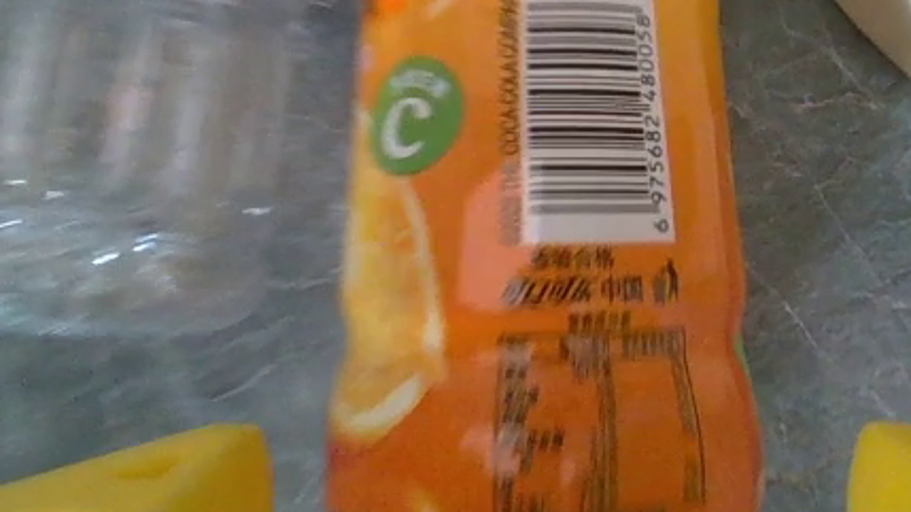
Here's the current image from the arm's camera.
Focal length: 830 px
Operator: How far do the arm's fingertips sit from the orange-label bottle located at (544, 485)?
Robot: approx 3 millimetres
